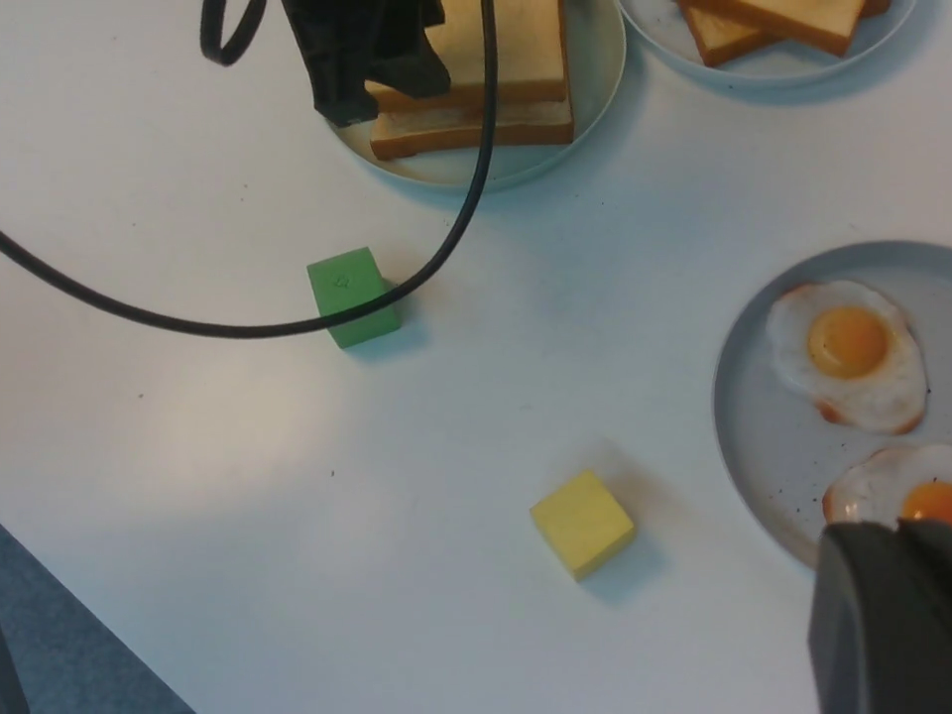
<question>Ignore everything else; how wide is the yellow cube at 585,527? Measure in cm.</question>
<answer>3.6 cm.</answer>
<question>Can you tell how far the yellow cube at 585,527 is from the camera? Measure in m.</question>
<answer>0.405 m.</answer>
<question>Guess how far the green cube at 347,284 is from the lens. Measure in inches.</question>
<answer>18.0 in.</answer>
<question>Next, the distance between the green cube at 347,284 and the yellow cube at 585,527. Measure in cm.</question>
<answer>17.2 cm.</answer>
